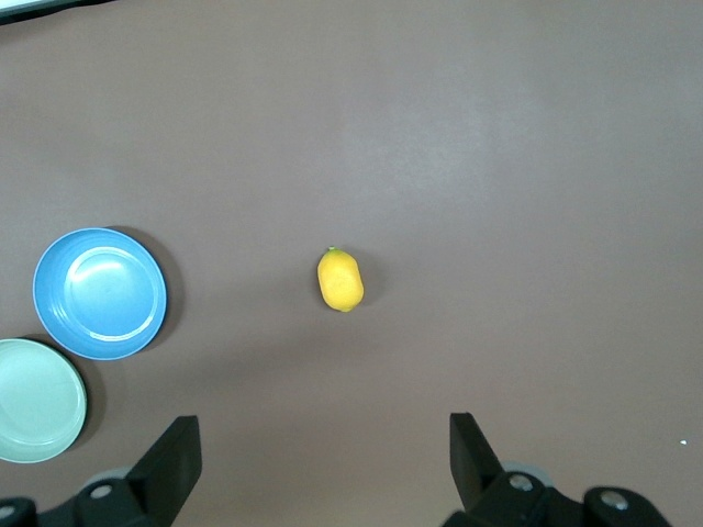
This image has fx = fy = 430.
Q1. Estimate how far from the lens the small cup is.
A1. small cup not visible

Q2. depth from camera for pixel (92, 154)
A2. about 61.6cm

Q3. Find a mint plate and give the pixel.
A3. (38, 400)

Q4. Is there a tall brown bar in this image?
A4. no

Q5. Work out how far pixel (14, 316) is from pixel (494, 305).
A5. about 72.9cm

